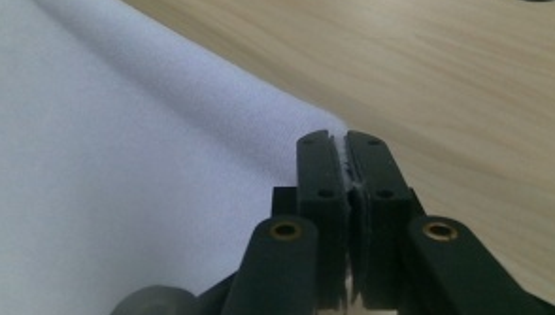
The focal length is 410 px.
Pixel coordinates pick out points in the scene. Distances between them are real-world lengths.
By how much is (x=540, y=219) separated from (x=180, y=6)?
0.31 m

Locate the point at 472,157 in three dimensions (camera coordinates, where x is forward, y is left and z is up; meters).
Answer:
(0.212, -0.104, 0.000)

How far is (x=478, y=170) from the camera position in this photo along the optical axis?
0.679 ft

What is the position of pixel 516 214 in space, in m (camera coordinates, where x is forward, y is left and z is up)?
(0.190, -0.114, -0.027)

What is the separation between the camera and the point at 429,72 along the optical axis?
250 millimetres

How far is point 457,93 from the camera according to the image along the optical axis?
236mm

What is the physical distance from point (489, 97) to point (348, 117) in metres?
0.08

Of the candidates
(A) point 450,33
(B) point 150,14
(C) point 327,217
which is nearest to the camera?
(C) point 327,217

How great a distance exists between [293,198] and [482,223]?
0.14 meters

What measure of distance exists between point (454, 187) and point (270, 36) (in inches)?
6.80

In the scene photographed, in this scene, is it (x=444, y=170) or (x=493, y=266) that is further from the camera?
(x=444, y=170)

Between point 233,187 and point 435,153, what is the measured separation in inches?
4.31

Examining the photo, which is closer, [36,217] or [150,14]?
[36,217]

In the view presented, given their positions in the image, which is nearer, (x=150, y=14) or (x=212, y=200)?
(x=212, y=200)

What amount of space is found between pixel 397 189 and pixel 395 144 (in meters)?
0.15

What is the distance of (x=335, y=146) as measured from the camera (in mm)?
115

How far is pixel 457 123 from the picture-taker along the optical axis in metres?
0.23

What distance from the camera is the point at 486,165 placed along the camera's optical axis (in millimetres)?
208

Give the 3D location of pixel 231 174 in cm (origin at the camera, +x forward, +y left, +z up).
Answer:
(20.6, 2.3, -0.8)

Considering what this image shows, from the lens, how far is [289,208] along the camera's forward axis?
0.09 meters

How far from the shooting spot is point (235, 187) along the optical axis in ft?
0.67

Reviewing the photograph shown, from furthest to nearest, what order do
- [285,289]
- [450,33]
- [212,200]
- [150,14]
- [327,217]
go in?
[150,14] > [450,33] > [212,200] > [327,217] > [285,289]

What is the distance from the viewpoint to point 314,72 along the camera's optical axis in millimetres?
273
